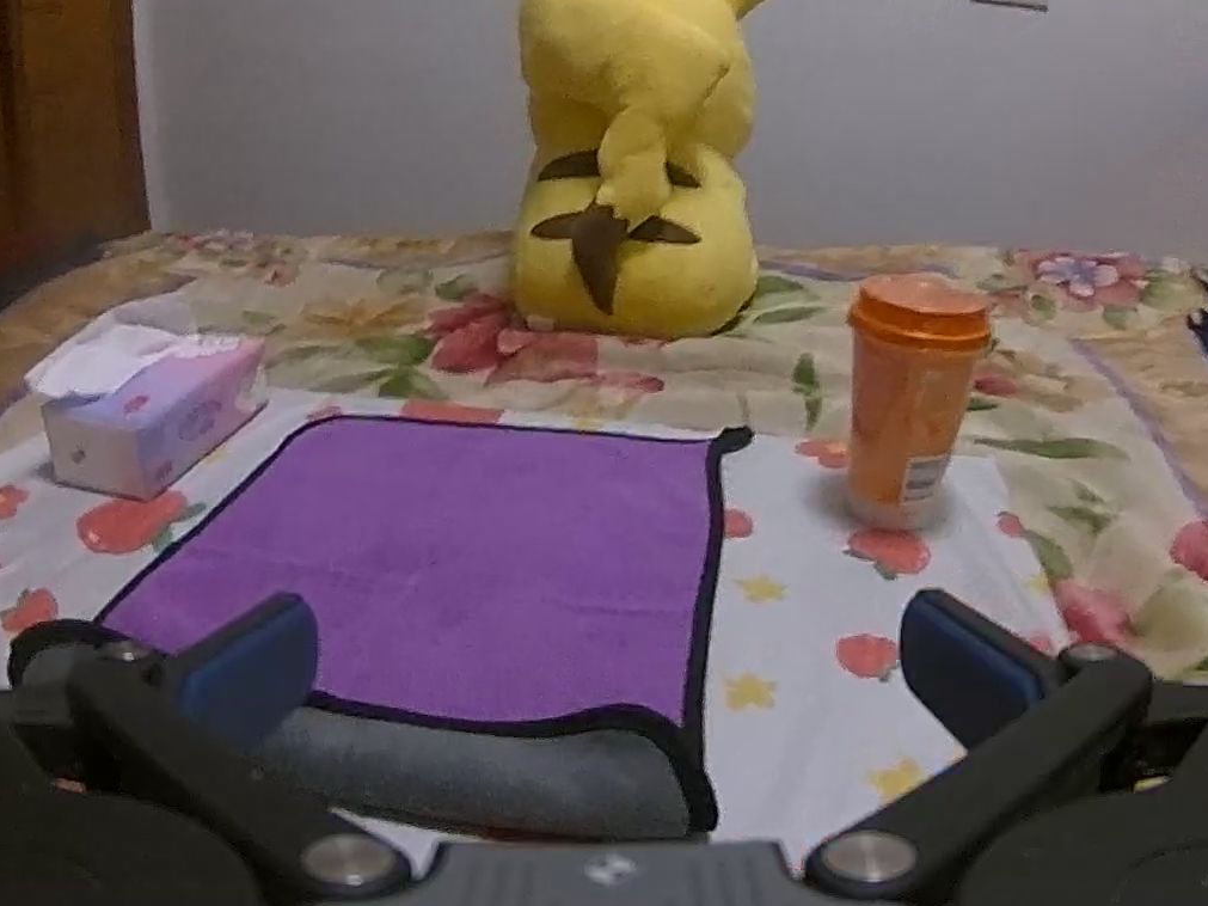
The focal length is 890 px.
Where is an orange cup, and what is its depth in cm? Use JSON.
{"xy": [924, 334], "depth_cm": 43.7}
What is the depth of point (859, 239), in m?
1.768
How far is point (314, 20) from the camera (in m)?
1.741
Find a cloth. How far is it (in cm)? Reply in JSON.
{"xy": [1190, 538], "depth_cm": 49.7}
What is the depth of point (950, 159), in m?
1.671
